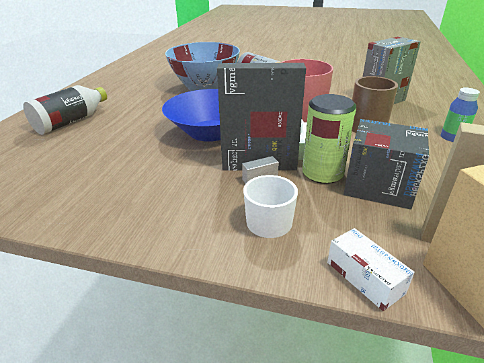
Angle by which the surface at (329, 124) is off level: 90 degrees
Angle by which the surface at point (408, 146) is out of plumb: 90 degrees
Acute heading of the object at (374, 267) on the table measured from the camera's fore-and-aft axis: 33 degrees
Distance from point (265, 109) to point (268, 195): 13.0 centimetres
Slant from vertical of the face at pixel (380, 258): 90 degrees
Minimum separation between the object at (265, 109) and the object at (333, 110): 0.8 centimetres
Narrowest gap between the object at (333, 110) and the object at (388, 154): 0.7 centimetres
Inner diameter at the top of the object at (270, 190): 6.1 centimetres
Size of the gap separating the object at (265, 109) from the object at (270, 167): 0.5 centimetres
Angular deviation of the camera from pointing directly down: 55 degrees
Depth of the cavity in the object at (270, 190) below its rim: 5.0 centimetres
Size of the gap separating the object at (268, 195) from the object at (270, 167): 5.4 centimetres
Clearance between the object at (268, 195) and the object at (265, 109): 9.2 centimetres
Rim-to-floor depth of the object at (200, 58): 8.6 centimetres
